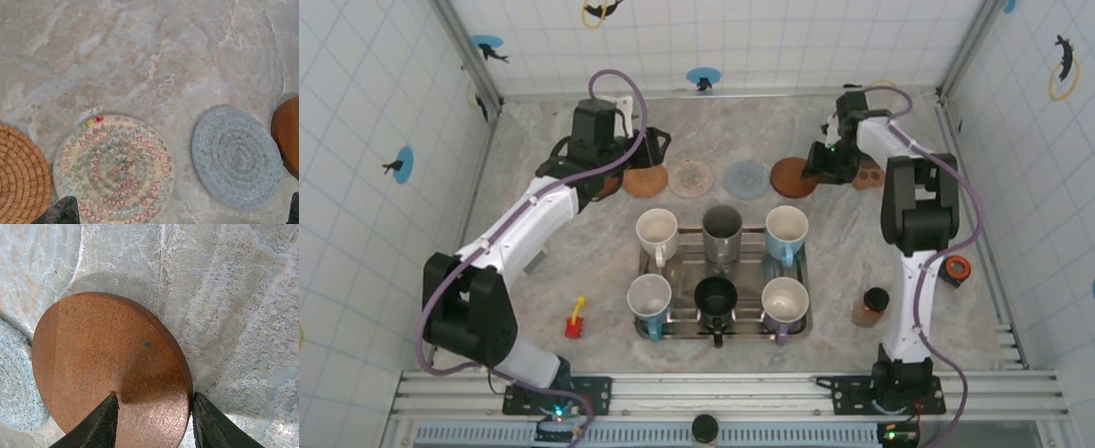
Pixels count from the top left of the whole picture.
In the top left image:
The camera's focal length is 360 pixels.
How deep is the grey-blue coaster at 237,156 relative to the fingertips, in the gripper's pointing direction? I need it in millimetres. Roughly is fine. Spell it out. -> two hundred twenty-five millimetres
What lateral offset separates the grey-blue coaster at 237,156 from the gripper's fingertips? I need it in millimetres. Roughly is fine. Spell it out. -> fifty-seven millimetres to the right
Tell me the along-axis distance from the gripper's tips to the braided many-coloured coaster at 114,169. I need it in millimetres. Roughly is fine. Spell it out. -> one hundred seventy-three millimetres
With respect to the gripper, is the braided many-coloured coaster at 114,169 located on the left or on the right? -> left
